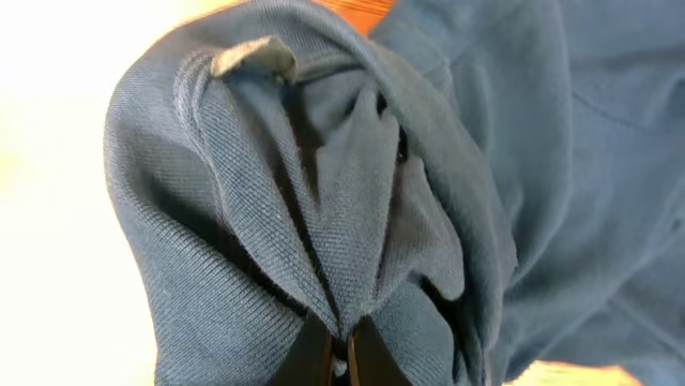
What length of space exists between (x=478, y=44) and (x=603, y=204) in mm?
156

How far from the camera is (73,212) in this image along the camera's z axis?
219 mm

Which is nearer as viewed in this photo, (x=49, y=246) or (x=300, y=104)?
(x=300, y=104)

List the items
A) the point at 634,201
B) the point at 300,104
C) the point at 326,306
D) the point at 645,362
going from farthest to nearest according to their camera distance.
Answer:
the point at 645,362, the point at 634,201, the point at 300,104, the point at 326,306

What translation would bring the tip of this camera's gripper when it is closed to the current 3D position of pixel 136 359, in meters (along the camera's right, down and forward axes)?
(-0.149, 0.086, 0.154)

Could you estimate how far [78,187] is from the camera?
216 millimetres

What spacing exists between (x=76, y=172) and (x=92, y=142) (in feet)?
0.07

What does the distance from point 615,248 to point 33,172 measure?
40.6 cm

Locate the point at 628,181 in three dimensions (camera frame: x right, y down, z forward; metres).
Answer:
(0.217, -0.009, 0.261)

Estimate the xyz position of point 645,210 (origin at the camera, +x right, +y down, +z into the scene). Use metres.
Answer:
(0.233, 0.013, 0.265)

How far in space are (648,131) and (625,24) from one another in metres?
0.08

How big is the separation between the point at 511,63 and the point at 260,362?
223 mm

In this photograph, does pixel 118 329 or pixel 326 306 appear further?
pixel 118 329

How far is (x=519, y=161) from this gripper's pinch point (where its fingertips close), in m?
0.19

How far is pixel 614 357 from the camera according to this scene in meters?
0.28

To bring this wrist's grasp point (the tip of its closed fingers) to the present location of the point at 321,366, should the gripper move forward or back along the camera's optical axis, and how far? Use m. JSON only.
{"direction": "back", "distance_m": 0.034}

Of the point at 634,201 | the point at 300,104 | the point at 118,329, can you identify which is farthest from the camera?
the point at 634,201

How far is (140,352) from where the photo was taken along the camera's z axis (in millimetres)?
248

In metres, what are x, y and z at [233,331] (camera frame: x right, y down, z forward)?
(-0.033, 0.042, 0.105)

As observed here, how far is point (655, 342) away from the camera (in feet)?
0.94

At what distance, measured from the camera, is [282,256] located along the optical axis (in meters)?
0.10

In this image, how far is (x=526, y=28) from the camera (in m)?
0.22

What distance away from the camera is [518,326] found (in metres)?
0.24

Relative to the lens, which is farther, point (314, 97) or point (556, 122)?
point (556, 122)

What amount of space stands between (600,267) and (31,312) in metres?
0.40

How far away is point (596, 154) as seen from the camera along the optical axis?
0.822 feet

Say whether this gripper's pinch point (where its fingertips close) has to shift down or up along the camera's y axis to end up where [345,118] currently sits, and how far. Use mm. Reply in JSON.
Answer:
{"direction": "up", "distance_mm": 74}
